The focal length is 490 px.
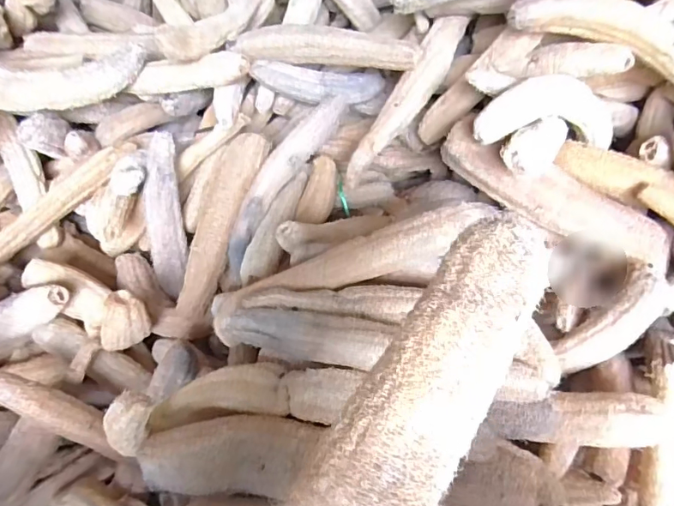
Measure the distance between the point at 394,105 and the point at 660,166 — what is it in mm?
515

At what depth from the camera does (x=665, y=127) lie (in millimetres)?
1029

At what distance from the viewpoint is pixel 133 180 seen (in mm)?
965

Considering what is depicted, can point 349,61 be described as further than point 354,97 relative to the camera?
No

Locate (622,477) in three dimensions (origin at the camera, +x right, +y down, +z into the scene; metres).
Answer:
(0.441, 0.346, 0.756)

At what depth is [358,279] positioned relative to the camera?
694 millimetres

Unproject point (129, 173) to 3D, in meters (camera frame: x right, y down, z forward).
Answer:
(-0.406, -0.155, 0.960)

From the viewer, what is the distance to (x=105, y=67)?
106.8cm

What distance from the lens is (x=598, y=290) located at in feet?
2.904

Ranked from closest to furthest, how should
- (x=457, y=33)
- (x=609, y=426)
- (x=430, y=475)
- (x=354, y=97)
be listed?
(x=430, y=475)
(x=609, y=426)
(x=457, y=33)
(x=354, y=97)

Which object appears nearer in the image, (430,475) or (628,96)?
(430,475)

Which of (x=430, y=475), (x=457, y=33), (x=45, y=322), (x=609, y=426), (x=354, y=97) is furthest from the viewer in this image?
(x=354, y=97)

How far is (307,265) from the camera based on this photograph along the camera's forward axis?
699 mm

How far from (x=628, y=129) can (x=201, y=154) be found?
94.8 cm

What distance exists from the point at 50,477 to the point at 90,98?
78.2 centimetres

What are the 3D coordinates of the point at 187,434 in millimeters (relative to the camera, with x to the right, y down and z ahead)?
(-179, 217, 586)

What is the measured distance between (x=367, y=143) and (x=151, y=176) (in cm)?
45.2

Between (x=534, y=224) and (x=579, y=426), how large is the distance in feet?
1.171

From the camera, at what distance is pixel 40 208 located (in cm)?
105.9

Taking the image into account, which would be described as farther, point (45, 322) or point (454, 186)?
point (454, 186)

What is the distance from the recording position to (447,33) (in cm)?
102.8

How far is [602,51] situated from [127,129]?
1.046m

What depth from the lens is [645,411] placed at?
0.723 meters
